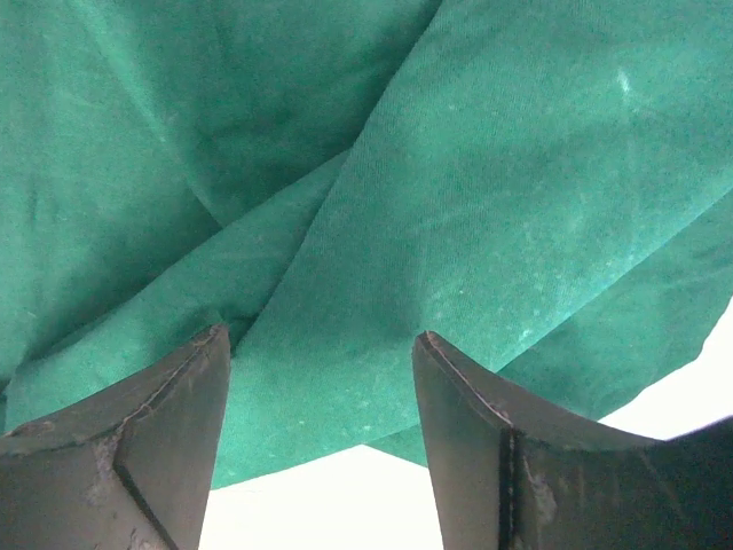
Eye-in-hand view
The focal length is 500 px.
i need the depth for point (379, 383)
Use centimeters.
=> 16.0 cm.
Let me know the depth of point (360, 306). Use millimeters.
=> 149 mm.
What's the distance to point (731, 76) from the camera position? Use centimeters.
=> 14.9 cm.
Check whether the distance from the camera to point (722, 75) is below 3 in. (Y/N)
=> N.
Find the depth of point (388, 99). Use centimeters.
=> 14.3 cm.
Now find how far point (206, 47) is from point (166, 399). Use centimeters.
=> 11.4 cm.
